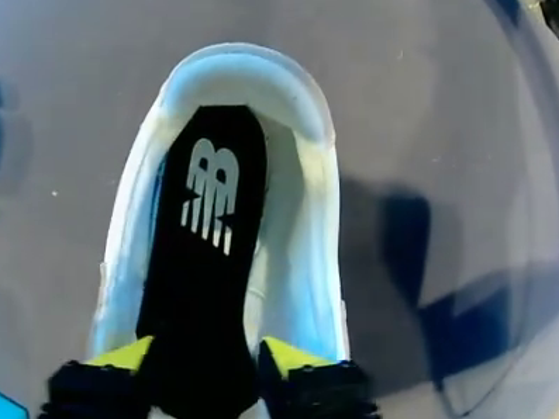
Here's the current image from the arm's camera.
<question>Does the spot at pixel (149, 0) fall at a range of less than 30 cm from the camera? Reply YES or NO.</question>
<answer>YES</answer>
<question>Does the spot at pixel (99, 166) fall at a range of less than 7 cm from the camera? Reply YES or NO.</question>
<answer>NO</answer>
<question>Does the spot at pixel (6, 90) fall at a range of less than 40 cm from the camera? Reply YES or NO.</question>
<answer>YES</answer>
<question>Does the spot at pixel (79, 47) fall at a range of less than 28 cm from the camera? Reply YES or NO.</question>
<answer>YES</answer>
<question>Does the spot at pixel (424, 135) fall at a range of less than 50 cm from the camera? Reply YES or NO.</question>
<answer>YES</answer>
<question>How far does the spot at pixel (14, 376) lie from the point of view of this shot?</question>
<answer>Approx. 169 mm</answer>
